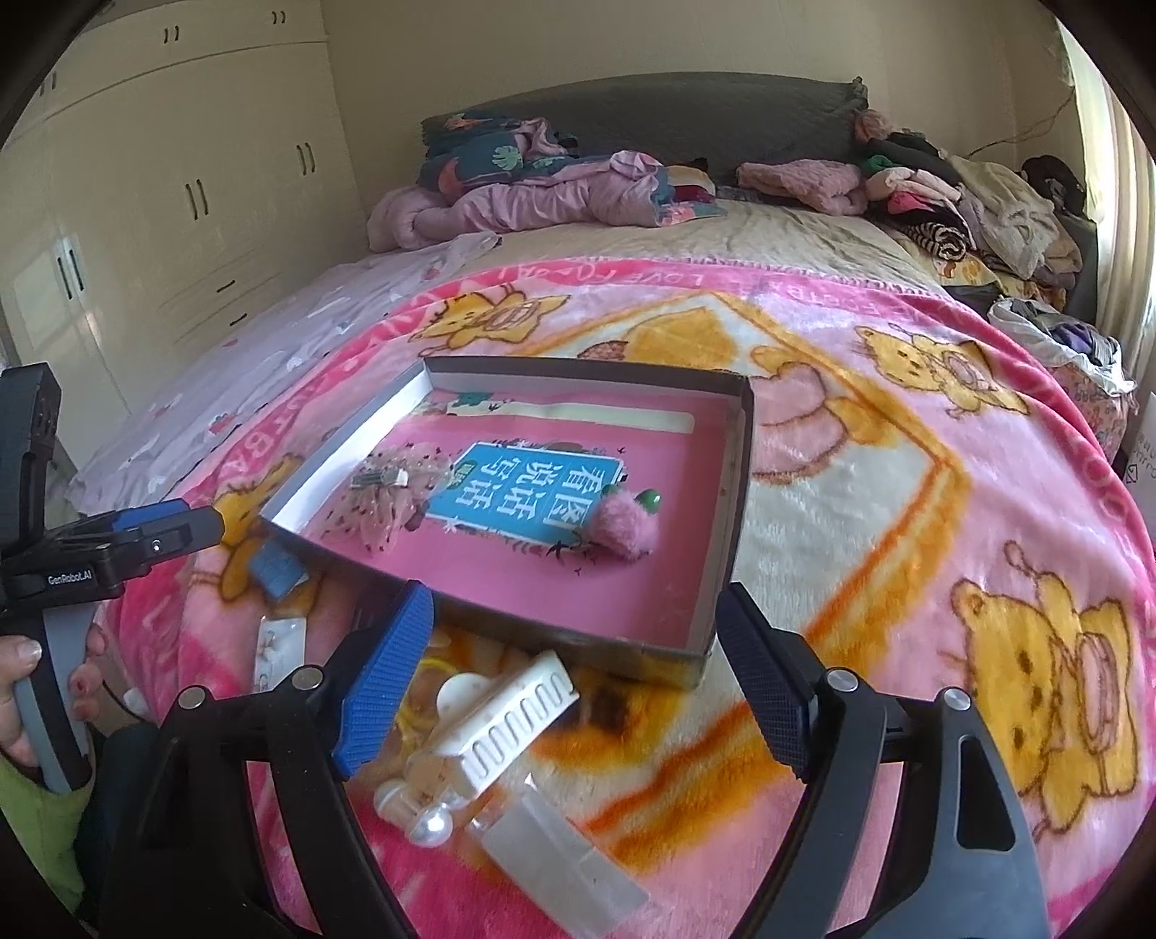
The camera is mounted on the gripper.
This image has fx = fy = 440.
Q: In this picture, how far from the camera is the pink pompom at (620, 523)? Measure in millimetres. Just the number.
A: 225
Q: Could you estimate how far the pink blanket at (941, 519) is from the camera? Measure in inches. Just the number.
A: 8.6
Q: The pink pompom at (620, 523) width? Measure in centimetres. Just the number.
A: 3.7
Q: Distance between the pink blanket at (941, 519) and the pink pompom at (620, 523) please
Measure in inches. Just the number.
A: 8.7
